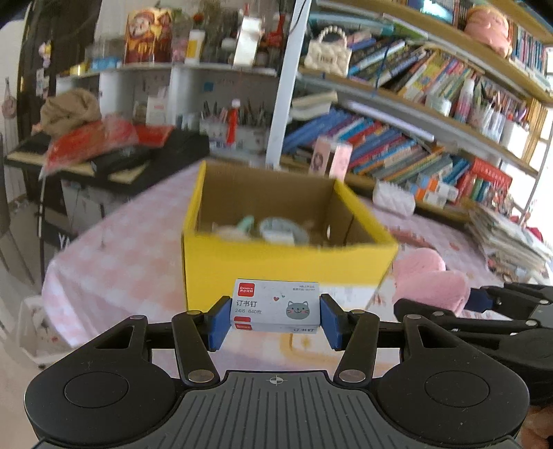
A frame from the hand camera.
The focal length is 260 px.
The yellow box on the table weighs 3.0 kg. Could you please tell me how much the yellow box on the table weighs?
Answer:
The yellow box weighs 3.0 kg.
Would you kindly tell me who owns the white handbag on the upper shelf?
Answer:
I can't tell from the photo.
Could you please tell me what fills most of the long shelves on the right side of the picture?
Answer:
Books
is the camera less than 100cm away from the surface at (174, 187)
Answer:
yes
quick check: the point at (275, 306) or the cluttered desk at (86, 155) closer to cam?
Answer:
Depth-wise, of the point at (275, 306) and the cluttered desk at (86, 155), the nearer is the point at (275, 306).
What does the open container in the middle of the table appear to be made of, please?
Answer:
Cardboard
